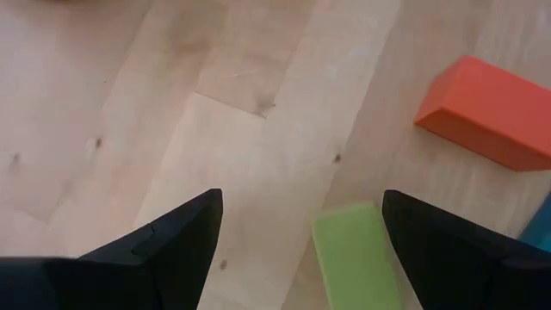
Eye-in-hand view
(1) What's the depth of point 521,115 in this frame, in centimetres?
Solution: 12.2 cm
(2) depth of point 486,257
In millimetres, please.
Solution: 61 mm
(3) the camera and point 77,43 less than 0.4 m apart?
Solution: Yes
